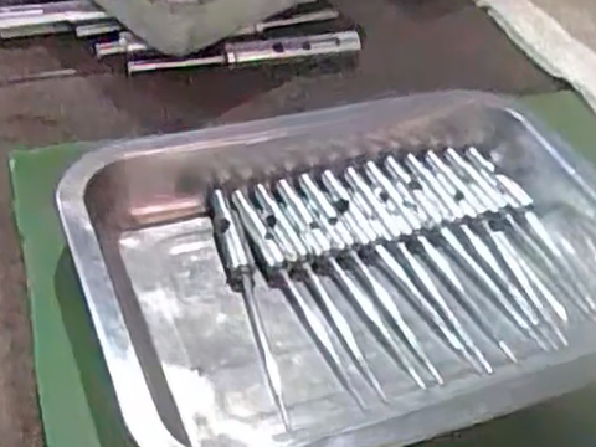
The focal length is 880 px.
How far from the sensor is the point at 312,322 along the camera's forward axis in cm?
40.3

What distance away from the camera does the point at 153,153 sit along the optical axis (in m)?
0.429

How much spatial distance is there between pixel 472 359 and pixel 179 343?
13.1cm

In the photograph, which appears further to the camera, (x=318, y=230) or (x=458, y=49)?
(x=458, y=49)

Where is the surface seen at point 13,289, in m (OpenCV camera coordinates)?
(-0.130, 0.030, 0.398)

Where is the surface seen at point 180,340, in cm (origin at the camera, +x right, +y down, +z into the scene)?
(-5.1, 5.1, 38.4)

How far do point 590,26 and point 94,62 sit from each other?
1.091ft

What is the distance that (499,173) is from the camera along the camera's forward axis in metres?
0.476

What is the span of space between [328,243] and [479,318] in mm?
79

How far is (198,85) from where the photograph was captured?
52.5 cm

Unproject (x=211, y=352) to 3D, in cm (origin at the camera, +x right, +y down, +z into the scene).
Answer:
(-3.7, 5.6, 38.1)

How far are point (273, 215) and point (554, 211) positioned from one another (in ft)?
0.498

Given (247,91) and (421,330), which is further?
(247,91)

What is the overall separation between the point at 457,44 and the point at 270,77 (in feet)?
0.439

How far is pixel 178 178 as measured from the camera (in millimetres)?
447

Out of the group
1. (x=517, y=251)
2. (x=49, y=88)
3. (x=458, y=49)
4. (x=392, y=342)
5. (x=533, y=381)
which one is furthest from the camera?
(x=458, y=49)

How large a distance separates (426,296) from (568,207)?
0.103 metres

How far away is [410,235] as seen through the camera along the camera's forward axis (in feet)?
1.449

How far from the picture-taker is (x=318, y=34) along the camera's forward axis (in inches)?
21.69

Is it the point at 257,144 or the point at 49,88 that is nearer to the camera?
the point at 257,144

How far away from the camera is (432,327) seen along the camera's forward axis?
1.340 ft

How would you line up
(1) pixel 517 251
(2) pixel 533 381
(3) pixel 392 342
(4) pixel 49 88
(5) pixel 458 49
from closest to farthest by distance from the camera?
(2) pixel 533 381
(3) pixel 392 342
(1) pixel 517 251
(4) pixel 49 88
(5) pixel 458 49

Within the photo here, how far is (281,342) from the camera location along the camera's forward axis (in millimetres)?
392
